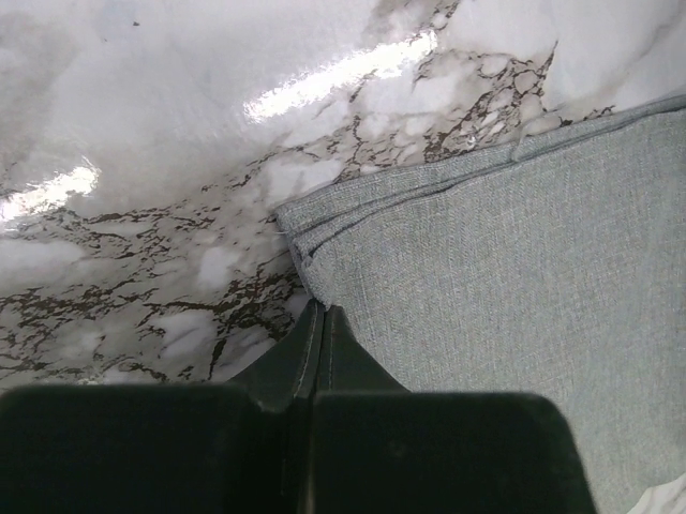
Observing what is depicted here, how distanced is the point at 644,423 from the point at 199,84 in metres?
0.31

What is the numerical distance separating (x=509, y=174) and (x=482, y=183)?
15 mm

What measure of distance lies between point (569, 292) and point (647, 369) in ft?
0.31

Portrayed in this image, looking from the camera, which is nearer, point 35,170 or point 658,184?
point 35,170

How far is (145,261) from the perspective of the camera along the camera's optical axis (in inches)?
5.09

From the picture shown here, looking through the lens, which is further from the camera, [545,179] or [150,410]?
[545,179]

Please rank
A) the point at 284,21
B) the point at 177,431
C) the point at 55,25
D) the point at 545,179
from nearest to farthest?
the point at 177,431 → the point at 55,25 → the point at 284,21 → the point at 545,179

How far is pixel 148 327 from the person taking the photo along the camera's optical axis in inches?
5.29

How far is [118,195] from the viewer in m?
0.12

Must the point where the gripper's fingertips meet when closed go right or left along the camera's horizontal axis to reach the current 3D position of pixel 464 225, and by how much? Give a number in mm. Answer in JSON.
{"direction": "right", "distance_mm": 56}

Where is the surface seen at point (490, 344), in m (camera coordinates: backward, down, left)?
(-0.197, 0.039, -0.068)

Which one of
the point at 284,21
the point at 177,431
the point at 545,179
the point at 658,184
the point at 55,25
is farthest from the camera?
the point at 658,184

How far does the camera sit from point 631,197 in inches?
8.35

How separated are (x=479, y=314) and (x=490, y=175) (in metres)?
0.06

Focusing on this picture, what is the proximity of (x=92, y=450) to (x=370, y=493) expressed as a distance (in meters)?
0.02

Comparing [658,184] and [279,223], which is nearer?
[279,223]

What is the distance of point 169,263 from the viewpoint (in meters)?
0.13

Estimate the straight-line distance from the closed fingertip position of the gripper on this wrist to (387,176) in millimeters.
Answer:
56

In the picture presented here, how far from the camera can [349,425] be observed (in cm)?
3.1

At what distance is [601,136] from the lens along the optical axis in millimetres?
197

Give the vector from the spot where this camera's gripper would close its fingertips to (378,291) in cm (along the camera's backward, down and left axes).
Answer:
(-1.7, -0.7, -1.9)

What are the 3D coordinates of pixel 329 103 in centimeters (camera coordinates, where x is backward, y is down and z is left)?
(-14.2, -5.4, 0.5)

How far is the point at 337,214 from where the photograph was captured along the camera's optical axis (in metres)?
0.15

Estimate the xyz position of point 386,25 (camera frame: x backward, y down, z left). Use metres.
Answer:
(-0.144, -0.082, -0.014)

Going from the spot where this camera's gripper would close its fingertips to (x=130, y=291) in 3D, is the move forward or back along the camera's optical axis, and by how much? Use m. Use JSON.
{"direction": "back", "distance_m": 0.020}

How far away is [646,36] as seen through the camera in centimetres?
19.8

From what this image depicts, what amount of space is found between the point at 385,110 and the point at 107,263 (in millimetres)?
105
